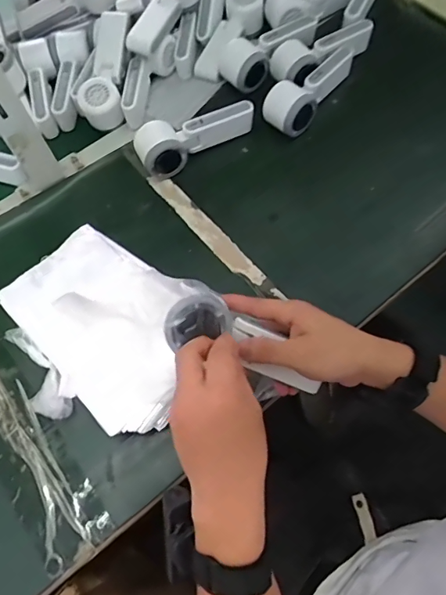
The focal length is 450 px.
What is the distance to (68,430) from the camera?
48.4 cm

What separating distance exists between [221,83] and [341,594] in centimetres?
69.5

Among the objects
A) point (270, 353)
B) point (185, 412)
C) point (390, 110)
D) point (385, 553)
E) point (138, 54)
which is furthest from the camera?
point (138, 54)

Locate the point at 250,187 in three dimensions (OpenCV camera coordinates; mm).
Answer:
(38, -150, 612)

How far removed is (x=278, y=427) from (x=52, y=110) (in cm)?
54.7

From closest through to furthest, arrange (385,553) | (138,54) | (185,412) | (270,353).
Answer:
(185,412)
(270,353)
(385,553)
(138,54)

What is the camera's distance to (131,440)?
0.479m

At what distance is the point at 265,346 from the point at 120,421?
17.0 cm

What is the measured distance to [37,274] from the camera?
0.516 meters

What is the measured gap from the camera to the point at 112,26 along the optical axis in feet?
2.118

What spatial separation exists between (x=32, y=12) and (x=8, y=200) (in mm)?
304

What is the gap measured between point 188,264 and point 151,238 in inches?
2.37

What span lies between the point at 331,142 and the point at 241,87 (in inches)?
7.16

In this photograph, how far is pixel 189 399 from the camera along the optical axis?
33.0cm

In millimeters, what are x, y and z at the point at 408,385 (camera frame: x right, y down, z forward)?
(163, 77, 395)

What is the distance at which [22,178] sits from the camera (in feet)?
2.014

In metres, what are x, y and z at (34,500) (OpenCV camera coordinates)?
(-0.193, 0.207, 0.459)

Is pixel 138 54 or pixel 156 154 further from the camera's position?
pixel 138 54

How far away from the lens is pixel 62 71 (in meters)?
0.662

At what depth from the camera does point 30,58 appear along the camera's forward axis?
67.9 cm

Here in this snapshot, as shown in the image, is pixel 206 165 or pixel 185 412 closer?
pixel 185 412

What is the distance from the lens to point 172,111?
713 mm

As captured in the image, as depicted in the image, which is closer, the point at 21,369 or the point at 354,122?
the point at 21,369
